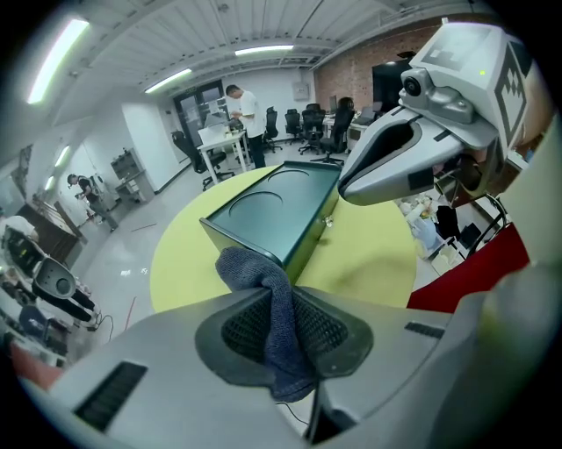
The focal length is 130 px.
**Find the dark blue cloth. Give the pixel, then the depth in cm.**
(283, 317), 8.7 centimetres

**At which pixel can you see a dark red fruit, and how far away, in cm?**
I can't answer that: there isn't a dark red fruit in the photo.

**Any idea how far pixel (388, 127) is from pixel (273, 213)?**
About 16.4 centimetres.

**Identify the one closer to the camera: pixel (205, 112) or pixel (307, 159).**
That's pixel (307, 159).

